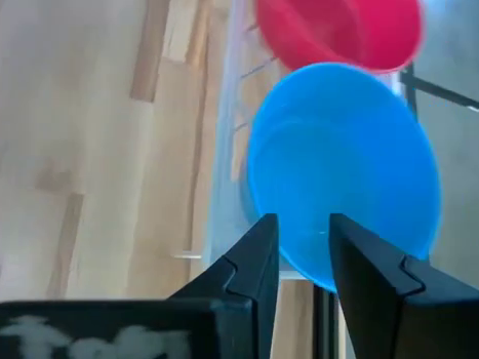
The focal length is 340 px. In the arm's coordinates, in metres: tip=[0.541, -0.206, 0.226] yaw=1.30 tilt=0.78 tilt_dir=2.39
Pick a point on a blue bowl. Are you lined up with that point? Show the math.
Blue bowl: pixel (348, 166)
Going straight down, the gripper lands at: (188, 264)
Gap right in the image ≈ 0.069 m
Gap up in the image ≈ 0.055 m
Image right, in the arm's axes = (cos(yaw), sin(yaw)) = (cos(1.30), sin(1.30)) = (0.267, 0.964)
Image up, in the arm's axes = (-sin(yaw), cos(yaw)) = (-0.964, 0.267)
Move = gap right · image right + gap up · image up = 0.069 · (0.267, 0.964) + 0.055 · (-0.964, 0.267) = (-0.035, 0.081) m
Target = tip + move = (0.541, -0.206) + (-0.035, 0.081) = (0.506, -0.125) m
Distance to move = √((-0.035)² + 0.081²) = 0.088 m
Lined up (within 0.02 m)? 0.088 ≥ 0.02, so no
